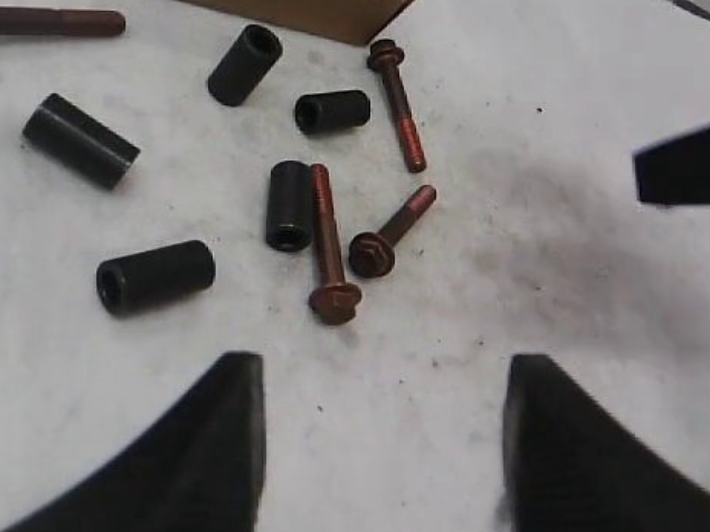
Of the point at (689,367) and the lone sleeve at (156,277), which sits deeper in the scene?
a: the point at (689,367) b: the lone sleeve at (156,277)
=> a
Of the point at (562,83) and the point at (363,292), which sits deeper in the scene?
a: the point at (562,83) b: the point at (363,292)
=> a
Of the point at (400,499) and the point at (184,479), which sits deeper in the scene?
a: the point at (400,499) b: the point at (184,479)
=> a
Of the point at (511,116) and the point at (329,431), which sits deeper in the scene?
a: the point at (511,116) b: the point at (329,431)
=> a
